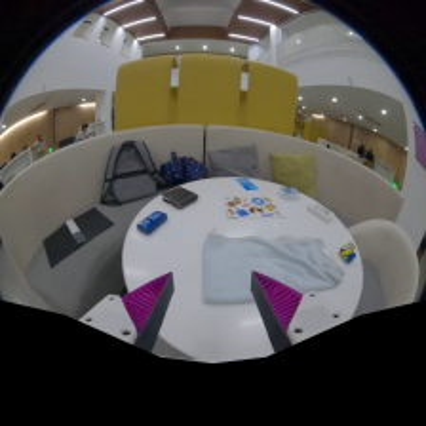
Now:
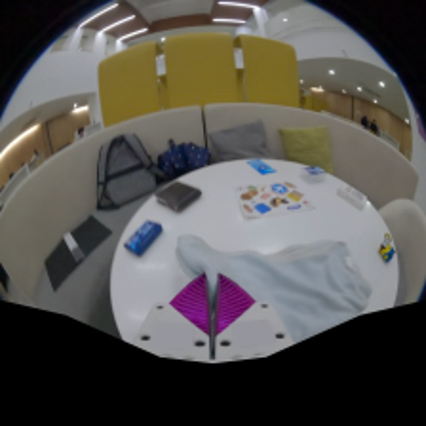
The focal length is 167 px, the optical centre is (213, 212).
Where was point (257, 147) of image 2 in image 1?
[248, 168]
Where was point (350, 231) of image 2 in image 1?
[312, 235]
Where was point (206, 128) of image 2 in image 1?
[206, 146]
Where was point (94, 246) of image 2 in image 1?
[96, 233]
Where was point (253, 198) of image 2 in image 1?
[236, 205]
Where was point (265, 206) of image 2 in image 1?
[244, 211]
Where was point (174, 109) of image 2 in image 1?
[180, 125]
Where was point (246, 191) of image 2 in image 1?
[232, 200]
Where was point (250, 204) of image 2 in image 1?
[233, 209]
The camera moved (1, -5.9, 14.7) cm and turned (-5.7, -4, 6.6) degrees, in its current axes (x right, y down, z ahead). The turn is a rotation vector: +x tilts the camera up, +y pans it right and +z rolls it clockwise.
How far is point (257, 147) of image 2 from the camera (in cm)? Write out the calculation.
Match in image 1: (248, 168)
Lens distortion: too large to triangulate
Depth: about 106.3 cm
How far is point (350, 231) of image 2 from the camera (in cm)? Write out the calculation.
Match in image 1: (312, 235)
Lens distortion: too large to triangulate
Depth: about 32.4 cm
